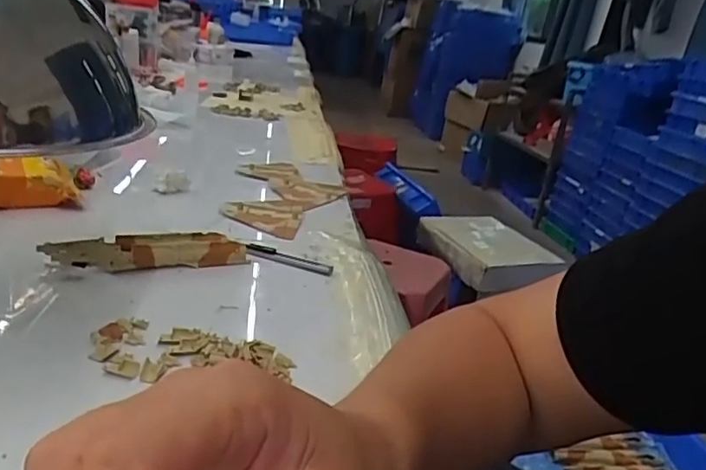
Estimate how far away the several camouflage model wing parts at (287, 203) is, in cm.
75.3
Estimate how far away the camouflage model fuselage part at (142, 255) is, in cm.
53.0
